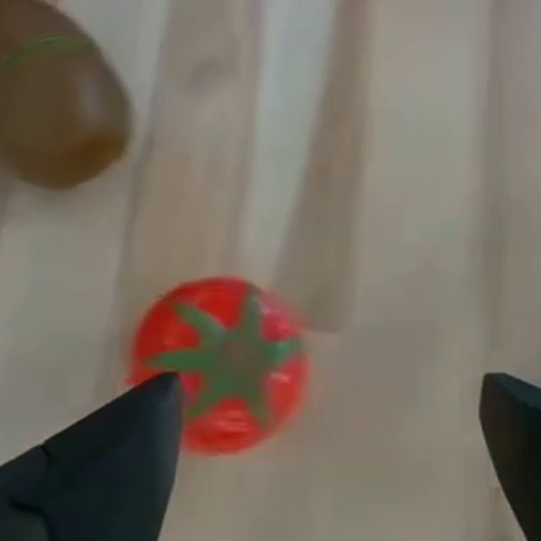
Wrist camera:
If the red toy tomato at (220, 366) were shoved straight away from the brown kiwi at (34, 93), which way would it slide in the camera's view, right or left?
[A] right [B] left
A
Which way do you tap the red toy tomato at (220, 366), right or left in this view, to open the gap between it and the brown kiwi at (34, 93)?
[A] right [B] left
A
